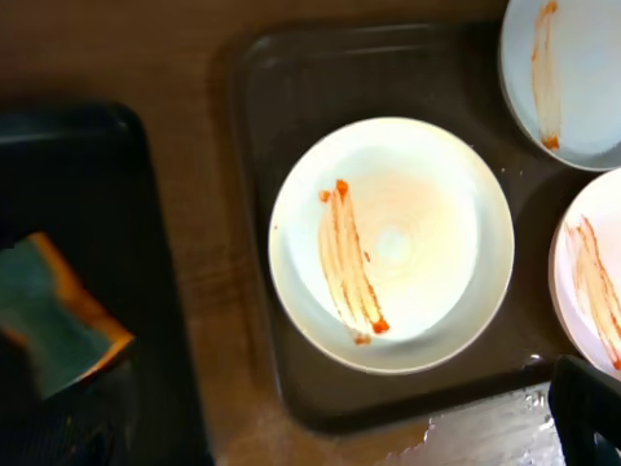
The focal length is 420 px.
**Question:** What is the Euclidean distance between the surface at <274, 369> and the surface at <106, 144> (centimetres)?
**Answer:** 20.0

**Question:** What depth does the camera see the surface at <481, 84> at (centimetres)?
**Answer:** 33.8

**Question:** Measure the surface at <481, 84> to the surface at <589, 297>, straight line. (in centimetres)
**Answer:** 19.8

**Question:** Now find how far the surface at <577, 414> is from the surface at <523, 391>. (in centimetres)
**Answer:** 29.1

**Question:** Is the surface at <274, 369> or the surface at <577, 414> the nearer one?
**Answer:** surface at <577, 414>

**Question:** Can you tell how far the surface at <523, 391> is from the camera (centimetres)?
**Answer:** 32.9

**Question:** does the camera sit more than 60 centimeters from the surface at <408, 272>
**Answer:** no

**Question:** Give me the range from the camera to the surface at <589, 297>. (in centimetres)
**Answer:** 32.7

